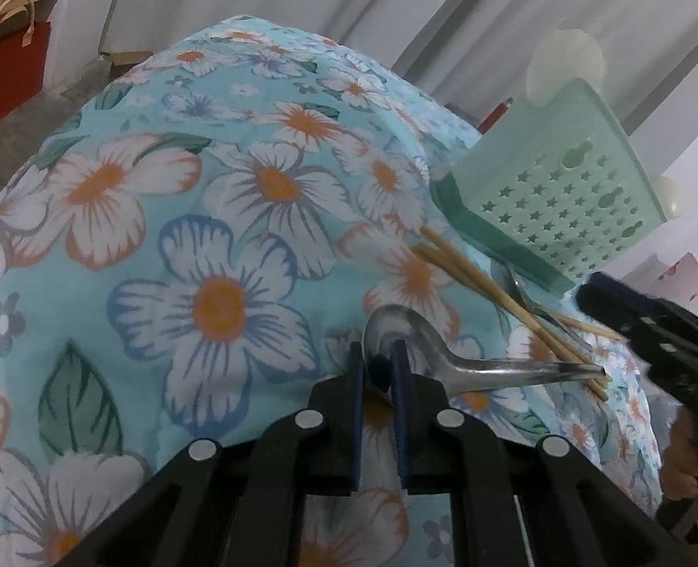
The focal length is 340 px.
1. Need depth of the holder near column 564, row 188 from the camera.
around 20 cm
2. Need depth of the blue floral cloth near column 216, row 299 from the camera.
around 10 cm
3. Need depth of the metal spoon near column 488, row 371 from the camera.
around 14 cm
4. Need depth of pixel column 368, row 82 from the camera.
around 29 cm
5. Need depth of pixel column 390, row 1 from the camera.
around 79 cm
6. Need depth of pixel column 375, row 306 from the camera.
around 14 cm
